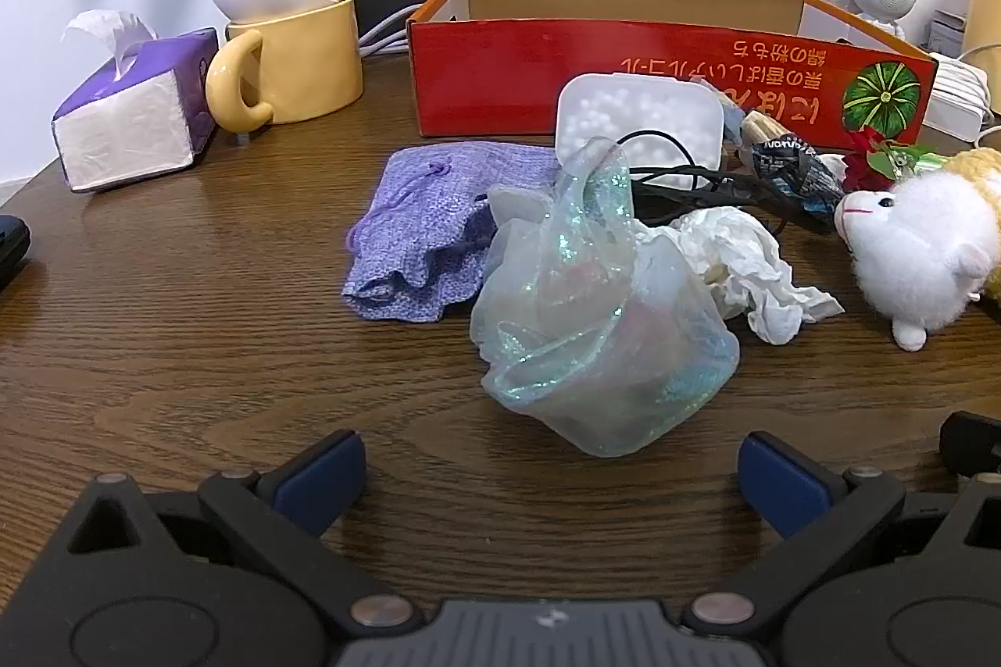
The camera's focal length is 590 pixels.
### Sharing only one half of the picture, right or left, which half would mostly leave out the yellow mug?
right

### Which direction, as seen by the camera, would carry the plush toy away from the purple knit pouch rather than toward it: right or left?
right

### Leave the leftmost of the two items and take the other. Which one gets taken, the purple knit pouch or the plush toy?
the plush toy

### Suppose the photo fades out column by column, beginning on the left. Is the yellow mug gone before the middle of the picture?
yes

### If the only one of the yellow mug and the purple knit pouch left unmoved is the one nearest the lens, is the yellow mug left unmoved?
no

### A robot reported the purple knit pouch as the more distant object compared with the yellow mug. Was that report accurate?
no

